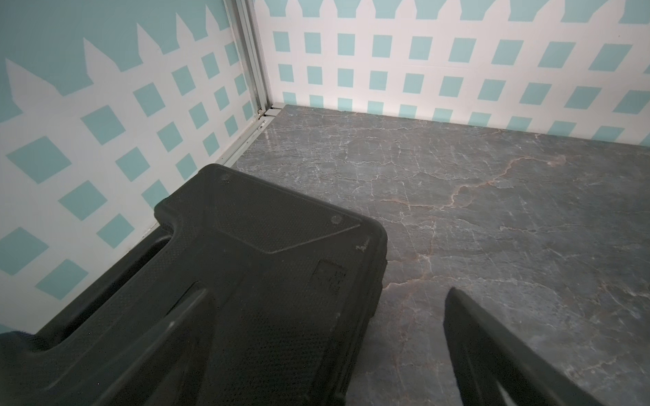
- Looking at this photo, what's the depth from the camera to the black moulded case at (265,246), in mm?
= 169
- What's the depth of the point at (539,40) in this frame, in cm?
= 31
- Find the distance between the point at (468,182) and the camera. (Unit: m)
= 0.30
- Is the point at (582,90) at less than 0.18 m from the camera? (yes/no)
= No
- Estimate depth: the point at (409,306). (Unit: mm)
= 197
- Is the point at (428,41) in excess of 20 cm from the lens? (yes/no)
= Yes
